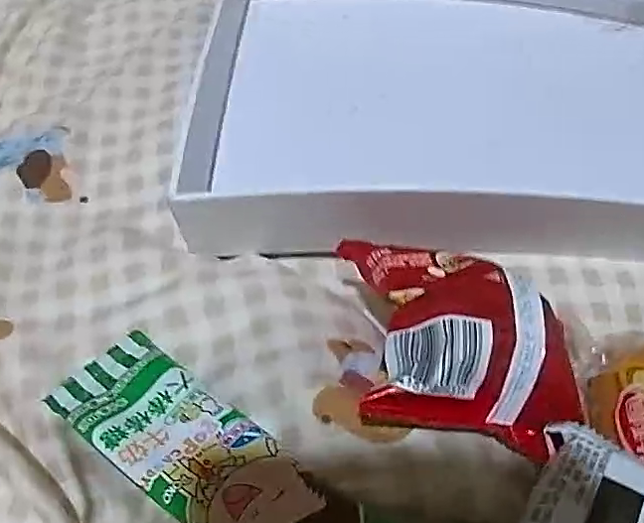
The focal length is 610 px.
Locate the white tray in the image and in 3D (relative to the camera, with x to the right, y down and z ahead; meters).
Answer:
(487, 234), at (0.052, -0.010, 0.191)

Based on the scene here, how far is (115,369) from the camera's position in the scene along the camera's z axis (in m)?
0.18

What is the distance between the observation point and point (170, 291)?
19.6 cm

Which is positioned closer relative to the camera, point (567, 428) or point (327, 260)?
point (567, 428)

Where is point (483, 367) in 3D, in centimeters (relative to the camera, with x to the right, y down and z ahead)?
(4.2, 2.7, 15.5)

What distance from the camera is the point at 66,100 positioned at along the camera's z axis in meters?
0.26

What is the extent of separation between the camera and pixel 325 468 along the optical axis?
148mm

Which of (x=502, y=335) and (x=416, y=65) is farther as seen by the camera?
(x=416, y=65)

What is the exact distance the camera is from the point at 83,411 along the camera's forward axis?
0.541 ft

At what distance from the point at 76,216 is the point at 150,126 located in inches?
2.02

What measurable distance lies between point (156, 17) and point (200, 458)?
0.766ft

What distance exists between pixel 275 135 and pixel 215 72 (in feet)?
0.12

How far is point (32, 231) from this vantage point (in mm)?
212

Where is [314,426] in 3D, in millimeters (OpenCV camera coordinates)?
(-2, 43, 157)

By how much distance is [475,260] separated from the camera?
18.5 centimetres

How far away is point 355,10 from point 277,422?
0.22 metres

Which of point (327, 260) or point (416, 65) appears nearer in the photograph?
point (327, 260)

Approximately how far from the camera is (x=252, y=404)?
166mm

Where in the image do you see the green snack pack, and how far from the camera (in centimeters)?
(248, 492), 14.7 centimeters
